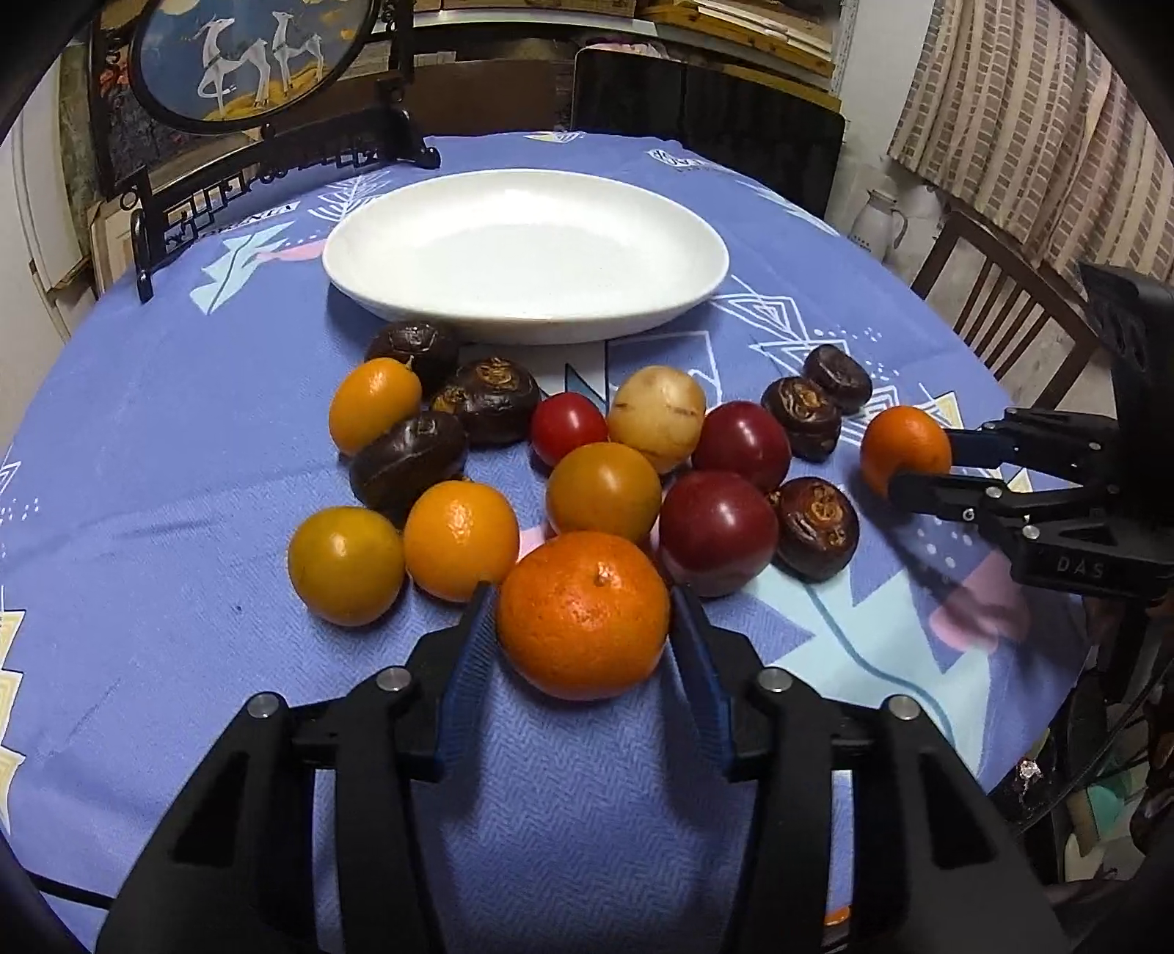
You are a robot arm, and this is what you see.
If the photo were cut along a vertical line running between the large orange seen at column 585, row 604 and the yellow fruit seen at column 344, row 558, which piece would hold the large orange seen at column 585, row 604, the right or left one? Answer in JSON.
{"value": "right"}

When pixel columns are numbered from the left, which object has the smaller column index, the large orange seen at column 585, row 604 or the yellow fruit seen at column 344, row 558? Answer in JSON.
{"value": "the yellow fruit"}

